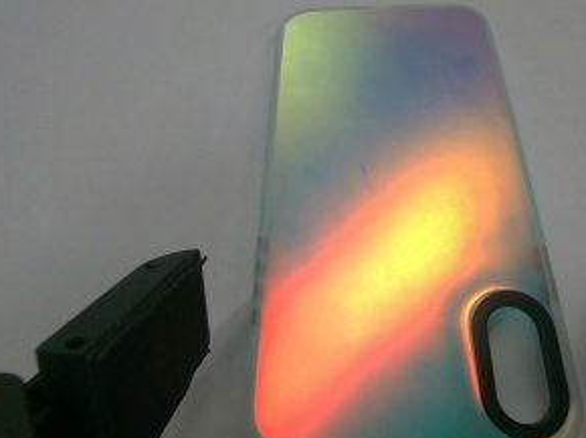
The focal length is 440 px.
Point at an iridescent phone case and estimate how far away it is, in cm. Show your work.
Position in the image: (403, 253)
Edges: (261, 237), (542, 237)
Size in the image = 542 - 261 = 281 px
Actual size: about 8.0 cm
Depth = focal length * actual size / size in the image = 440 * 8.0 / 281 = 12.5 cm
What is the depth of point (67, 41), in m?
0.16
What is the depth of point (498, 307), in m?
0.12
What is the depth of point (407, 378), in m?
0.11
